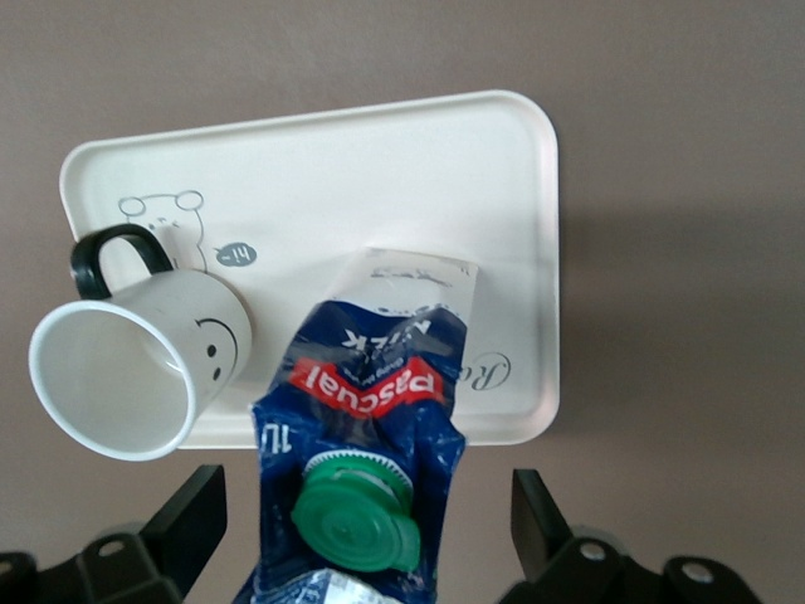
- the smiley cup aperture needed (centimeters): 8.7
- viewer distance to the tray (centimeters): 28.6
- farther target (the smiley cup, the carton): smiley cup
